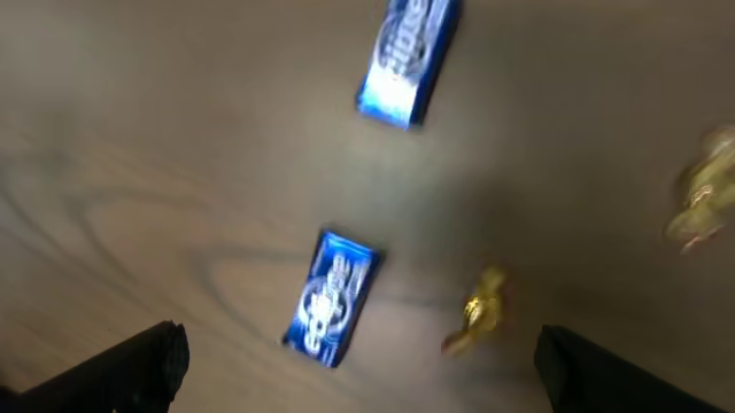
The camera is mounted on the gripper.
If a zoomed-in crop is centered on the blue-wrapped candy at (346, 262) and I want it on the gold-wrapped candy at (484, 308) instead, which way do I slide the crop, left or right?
right
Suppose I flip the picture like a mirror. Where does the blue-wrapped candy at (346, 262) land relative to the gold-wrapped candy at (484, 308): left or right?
right
